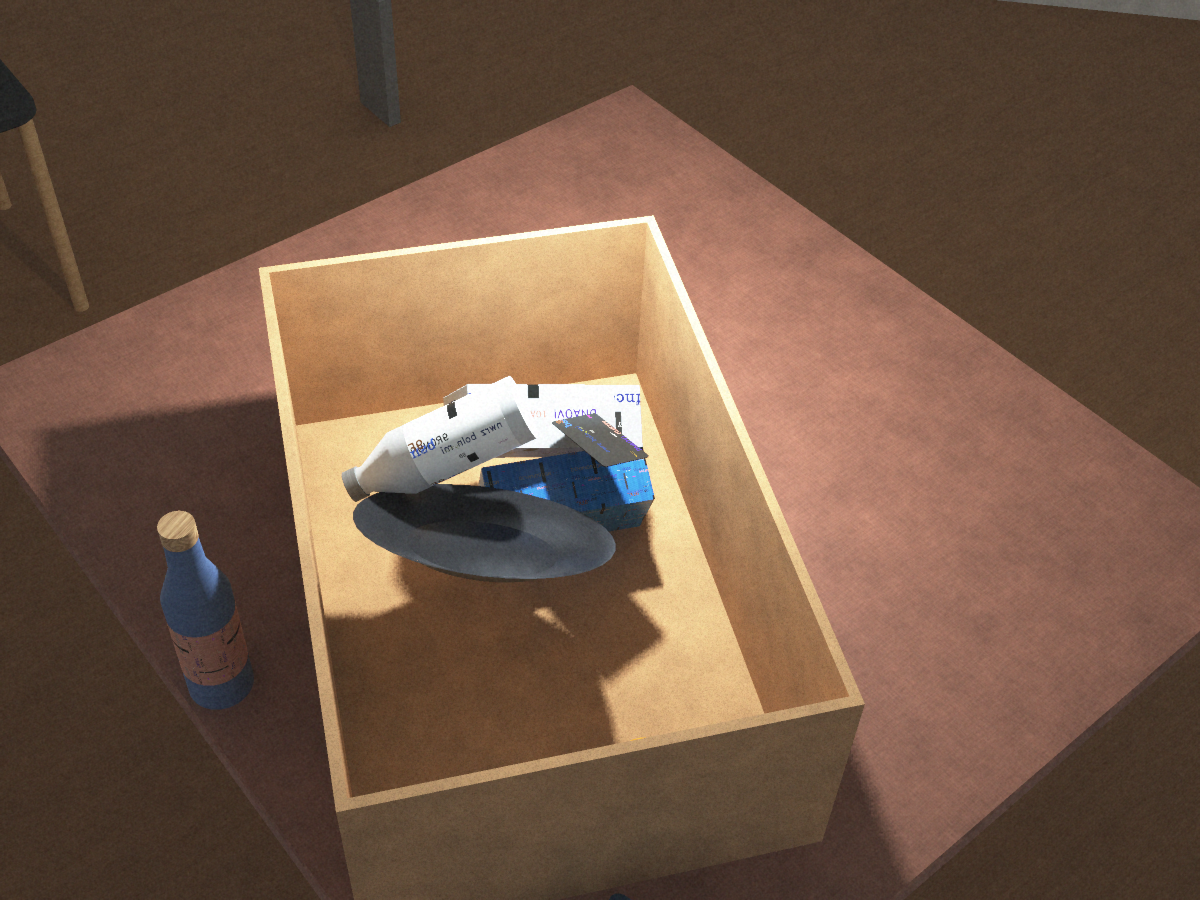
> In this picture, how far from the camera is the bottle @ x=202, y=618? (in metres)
1.23
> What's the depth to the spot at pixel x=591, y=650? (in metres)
1.38
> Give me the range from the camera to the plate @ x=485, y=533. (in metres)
1.31
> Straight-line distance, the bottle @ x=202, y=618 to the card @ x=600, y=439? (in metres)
0.39
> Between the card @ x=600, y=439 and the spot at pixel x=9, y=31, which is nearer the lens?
card @ x=600, y=439
